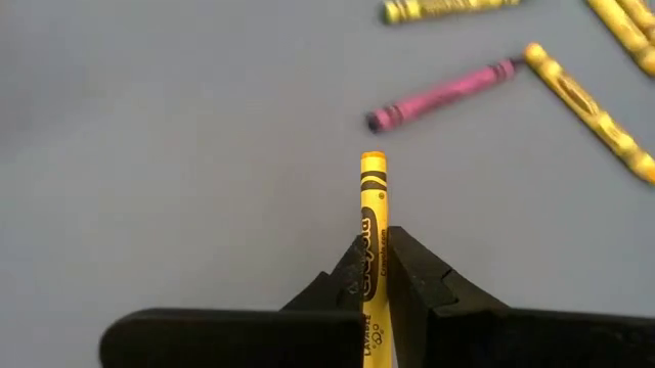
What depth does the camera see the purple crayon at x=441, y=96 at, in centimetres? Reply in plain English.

15.5 cm from the camera.

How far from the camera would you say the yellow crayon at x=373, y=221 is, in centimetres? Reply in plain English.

Roughly 10.1 cm.

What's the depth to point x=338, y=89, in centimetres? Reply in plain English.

It's about 15.7 cm away.

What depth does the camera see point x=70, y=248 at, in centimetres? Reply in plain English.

12.2 cm.

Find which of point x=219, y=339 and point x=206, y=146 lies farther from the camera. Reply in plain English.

Point x=206, y=146 is more distant.

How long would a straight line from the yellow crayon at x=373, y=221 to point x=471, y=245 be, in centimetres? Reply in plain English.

Roughly 6.4 cm in a straight line.

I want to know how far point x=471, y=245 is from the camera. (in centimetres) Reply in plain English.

Its depth is about 14.2 cm.

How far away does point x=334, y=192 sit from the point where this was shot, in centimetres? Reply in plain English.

Roughly 14.1 cm.

